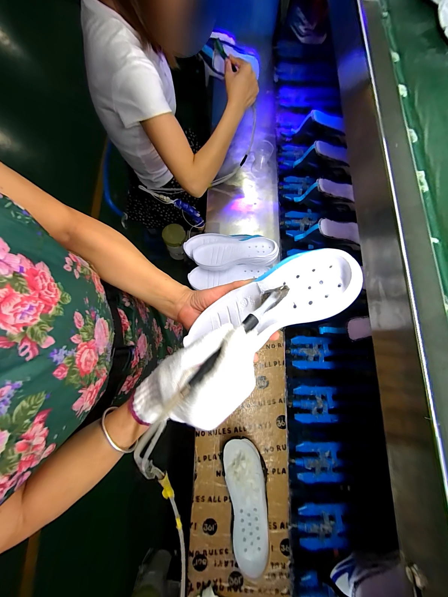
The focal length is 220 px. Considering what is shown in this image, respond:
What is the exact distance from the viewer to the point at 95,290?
0.898 feet

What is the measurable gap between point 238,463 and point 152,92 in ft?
2.786

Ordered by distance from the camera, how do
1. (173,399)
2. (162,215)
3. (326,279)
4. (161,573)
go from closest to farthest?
(173,399) < (326,279) < (161,573) < (162,215)

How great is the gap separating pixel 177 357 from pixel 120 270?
182 millimetres

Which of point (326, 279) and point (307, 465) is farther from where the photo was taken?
point (307, 465)

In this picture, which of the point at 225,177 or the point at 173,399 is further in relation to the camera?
the point at 225,177

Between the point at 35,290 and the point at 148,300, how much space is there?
0.564 feet

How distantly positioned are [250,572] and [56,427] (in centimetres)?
55.3

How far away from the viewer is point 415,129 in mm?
316

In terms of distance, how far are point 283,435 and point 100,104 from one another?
3.058ft

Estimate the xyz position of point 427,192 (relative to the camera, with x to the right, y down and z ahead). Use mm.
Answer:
(266, -139, 289)

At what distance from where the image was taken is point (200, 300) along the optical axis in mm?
327

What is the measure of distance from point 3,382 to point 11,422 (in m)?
0.031

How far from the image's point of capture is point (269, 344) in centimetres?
60.9

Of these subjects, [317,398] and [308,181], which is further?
[308,181]

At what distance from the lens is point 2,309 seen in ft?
0.533

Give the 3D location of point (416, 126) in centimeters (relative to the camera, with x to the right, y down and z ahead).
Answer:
(27.5, -24.6, 31.6)

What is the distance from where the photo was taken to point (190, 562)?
49.2 centimetres

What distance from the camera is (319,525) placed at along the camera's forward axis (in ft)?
1.742

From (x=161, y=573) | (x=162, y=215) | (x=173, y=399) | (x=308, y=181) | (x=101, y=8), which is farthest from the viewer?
(x=162, y=215)

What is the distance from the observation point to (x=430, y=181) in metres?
0.293

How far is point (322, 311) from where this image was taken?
0.249 meters

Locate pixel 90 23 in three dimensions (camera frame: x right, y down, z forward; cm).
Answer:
(-26.9, -55.6, 44.5)
